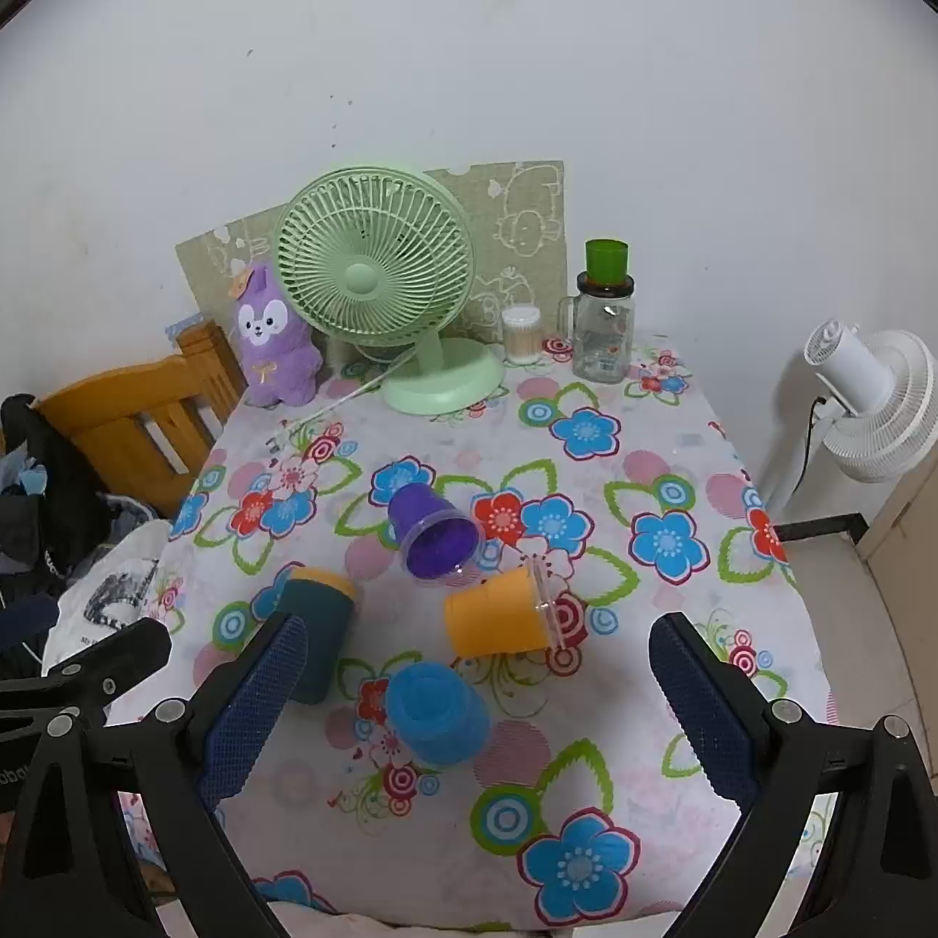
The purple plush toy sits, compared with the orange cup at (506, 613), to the left in the photo.
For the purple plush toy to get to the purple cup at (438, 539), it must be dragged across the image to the right.
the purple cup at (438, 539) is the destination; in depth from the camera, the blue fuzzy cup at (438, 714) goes farther
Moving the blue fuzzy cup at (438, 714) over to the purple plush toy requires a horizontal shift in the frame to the left.
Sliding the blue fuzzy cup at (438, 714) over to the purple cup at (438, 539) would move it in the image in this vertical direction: up.
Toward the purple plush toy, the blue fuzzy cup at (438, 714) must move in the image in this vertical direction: up.
